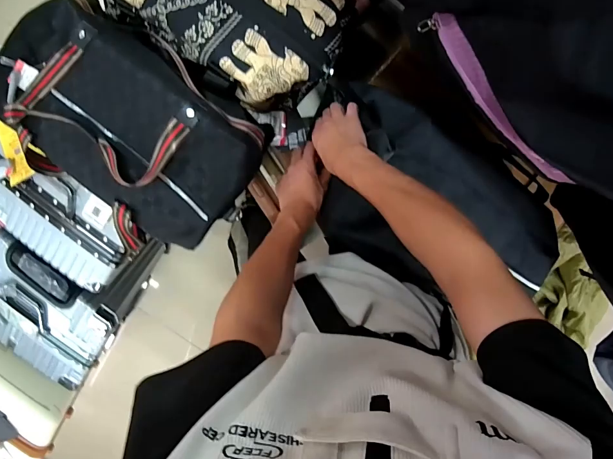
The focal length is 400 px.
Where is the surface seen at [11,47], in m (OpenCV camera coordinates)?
(-0.468, -0.311, 0.460)

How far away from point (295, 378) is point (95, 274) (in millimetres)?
635

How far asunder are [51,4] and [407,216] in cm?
62.5

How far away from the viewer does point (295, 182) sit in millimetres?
612

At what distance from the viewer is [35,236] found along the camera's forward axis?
2.371 ft

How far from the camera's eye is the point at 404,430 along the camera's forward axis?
0.738 ft

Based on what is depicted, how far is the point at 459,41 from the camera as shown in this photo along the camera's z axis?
0.313m

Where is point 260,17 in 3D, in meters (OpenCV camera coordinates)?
(-0.060, -0.302, 0.501)

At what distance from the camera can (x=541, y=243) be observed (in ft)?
2.179

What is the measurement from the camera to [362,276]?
55.1 cm

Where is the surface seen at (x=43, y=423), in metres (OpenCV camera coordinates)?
(-0.715, 0.520, 0.806)

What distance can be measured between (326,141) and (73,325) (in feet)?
2.258

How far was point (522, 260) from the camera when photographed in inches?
26.24

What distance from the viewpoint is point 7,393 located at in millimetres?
746

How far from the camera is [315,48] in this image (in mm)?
526

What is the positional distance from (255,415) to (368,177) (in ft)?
0.987
